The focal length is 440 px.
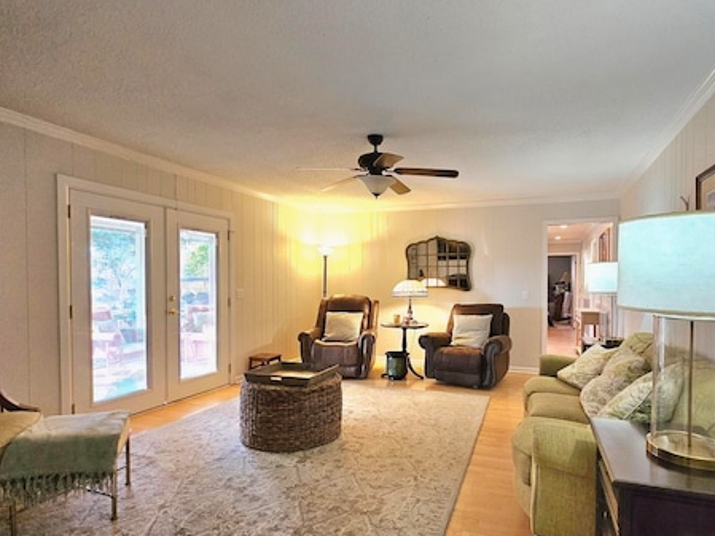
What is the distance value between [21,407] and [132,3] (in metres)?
2.29

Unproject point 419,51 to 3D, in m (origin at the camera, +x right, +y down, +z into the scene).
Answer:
(0.32, -1.08, 2.23)

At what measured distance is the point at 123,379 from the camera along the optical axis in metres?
4.05

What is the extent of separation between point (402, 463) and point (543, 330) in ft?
12.0

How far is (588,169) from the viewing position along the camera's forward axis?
4343mm

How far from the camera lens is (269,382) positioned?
3199 mm

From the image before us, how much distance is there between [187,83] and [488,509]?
2.95m

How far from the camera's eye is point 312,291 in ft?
23.0

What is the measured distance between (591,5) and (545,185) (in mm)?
3482

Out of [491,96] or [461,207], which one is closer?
[491,96]

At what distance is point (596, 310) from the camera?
6.98m

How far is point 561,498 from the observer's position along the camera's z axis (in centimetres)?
174

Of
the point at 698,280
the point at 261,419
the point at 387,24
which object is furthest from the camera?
the point at 261,419

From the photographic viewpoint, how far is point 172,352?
449 cm

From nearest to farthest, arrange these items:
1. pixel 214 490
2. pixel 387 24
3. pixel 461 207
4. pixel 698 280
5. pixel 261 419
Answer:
pixel 698 280 → pixel 387 24 → pixel 214 490 → pixel 261 419 → pixel 461 207

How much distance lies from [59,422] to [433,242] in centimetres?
490

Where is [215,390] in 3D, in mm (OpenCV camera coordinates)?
(-1569, 1389, 4964)

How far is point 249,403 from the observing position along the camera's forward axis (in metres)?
3.18

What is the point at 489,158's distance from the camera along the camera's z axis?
402 cm

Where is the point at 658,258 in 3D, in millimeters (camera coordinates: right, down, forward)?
(824, -25, 1139)

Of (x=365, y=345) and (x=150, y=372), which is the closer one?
(x=150, y=372)

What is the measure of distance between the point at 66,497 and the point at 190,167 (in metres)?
3.11

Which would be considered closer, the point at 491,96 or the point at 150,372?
the point at 491,96
